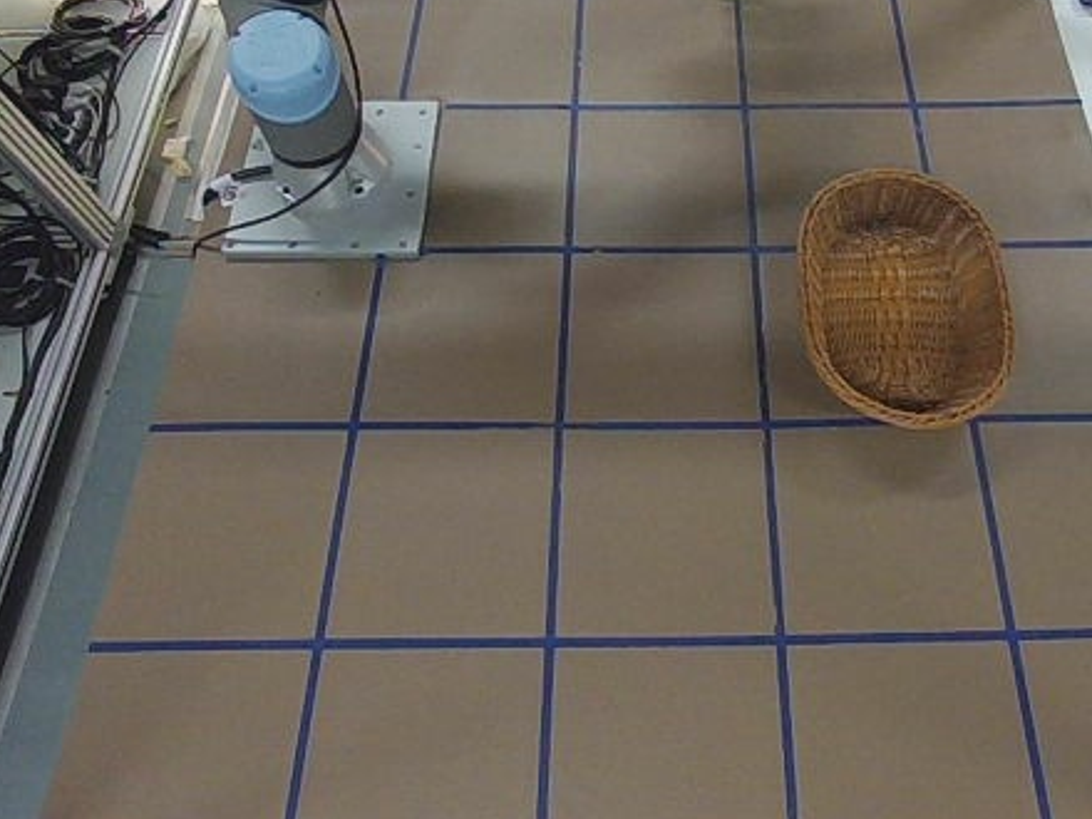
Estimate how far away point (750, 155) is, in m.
1.256
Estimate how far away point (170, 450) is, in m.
1.053
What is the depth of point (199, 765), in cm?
89.1
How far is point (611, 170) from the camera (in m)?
1.247
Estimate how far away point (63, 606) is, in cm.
171.6
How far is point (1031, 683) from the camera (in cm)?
92.3
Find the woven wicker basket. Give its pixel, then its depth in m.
(907, 291), 1.127 m
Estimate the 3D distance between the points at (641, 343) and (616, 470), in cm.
16.2
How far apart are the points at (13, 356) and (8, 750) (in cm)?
73.5
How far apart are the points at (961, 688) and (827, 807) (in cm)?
17.8
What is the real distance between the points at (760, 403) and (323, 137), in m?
0.606
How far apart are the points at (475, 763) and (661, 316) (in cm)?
52.5
